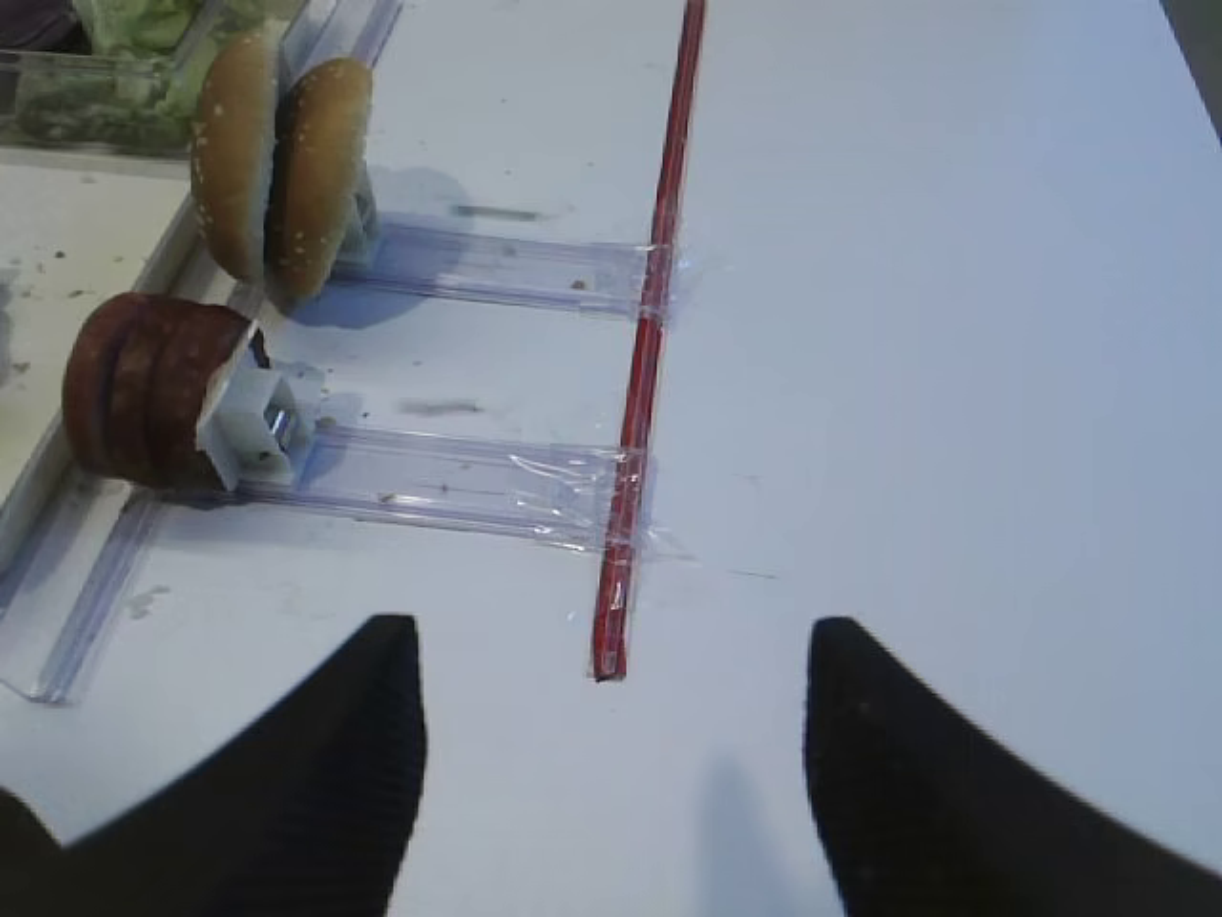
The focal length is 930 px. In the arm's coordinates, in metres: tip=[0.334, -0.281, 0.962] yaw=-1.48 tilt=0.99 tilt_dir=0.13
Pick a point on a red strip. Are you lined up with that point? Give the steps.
Red strip: pixel (650, 325)
Where the gripper would land if lowered straight down: (640, 902)
Offset right in the image ≈ 0.007 m
Offset up in the image ≈ 0.213 m
Image right, in the arm's axes = (cos(yaw), sin(yaw)) = (cos(-1.48), sin(-1.48)) = (0.091, -0.996)
Image up, in the arm's axes = (-sin(yaw), cos(yaw)) = (0.996, 0.091)
Move = offset right × image right + offset up × image up = 0.007 × (0.091, -0.996) + 0.213 × (0.996, 0.091) = (0.213, 0.012) m
Target = tip + move = (0.334, -0.281) + (0.213, 0.012) = (0.547, -0.269) m
Length of the move = √(0.213² + 0.012²) = 0.213 m
Lined up (within 0.02 m)? 0.213 ≥ 0.02, so no
